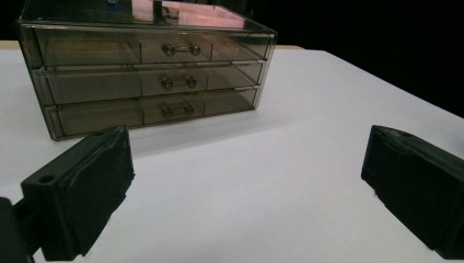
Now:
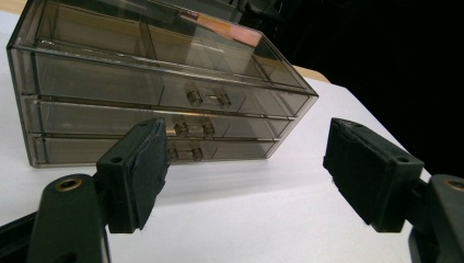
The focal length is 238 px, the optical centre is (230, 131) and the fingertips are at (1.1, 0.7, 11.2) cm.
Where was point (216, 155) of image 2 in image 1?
[207, 111]
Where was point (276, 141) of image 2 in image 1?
[257, 89]
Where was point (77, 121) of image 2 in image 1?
[79, 88]
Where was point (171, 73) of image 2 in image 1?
[142, 28]
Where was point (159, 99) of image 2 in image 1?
[139, 56]
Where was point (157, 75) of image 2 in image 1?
[131, 32]
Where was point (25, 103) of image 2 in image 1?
[36, 76]
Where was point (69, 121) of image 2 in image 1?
[73, 89]
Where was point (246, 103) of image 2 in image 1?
[215, 50]
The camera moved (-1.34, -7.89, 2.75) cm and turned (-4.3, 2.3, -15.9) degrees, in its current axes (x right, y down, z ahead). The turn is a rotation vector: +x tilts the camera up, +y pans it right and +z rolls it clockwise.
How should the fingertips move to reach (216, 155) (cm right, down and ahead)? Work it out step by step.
In image 1: (207, 111)
Lens distortion: small
Corrected for the turn = (207, 111) rotated by (4.3, -2.3, 15.9) degrees = (206, 86)
Disparity in y = 86 - 155 = -69 px
Pixels from centre = 86 - 131 = -45 px
Depth = (focal length * move down - pixels from centre * move ahead) / disparity = (238 * (-7.89) - (-45) * 2.75) / (-69) = (-1877.82 - (-123.75)) / (-69) = -1754.07 / (-69) = 25.4 cm
Right of the camera = (x - centre x) * depth / focal length = (216 - 230) * 25.4 / 238 = -1.5 cm
Down from the camera = (y - centre y) * depth / focal length = (155 - 131) * 25.4 / 238 = 2.6 cm
From the fingertips = (right, down, depth) - fingertips = (-1.5, 2.6, 25.4) - (1.1, 0.7, 11.2) = (-2.6, 1.9, 14.2) cm
Between the fingers? no
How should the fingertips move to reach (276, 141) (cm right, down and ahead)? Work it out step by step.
In image 1: (257, 89)
Lens distortion: small
Corrected for the turn = (257, 89) rotated by (4.3, -2.3, 15.9) degrees = (261, 79)
Disparity in y = 79 - 141 = -62 px
Pixels from centre = 79 - 131 = -52 px
Depth = (focal length * move down - pixels from centre * move ahead) / disparity = (238 * (-7.89) - (-52) * 2.75) / (-62) = (-1877.82 - (-143)) / (-62) = -1734.82 / (-62) = 28.0 cm
Right of the camera = (x - centre x) * depth / focal length = (276 - 230) * 28.0 / 238 = 5.4 cm
Down from the camera = (y - centre y) * depth / focal length = (141 - 131) * 28.0 / 238 = 1.2 cm
From the fingertips = (right, down, depth) - fingertips = (5.4, 1.2, 28.0) - (1.1, 0.7, 11.2) = (4.3, 0.5, 16.8) cm
Between the fingers? no
